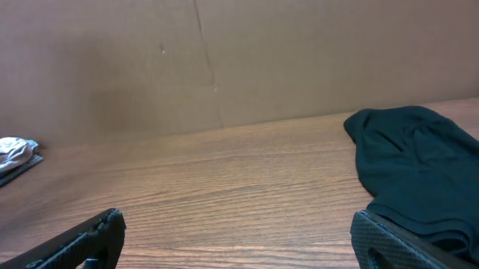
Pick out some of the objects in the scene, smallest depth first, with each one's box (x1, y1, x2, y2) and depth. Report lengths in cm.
1. dark green cloth: [344, 106, 479, 264]; 33.8 cm
2. white and gray cloth: [0, 137, 43, 187]; 60.1 cm

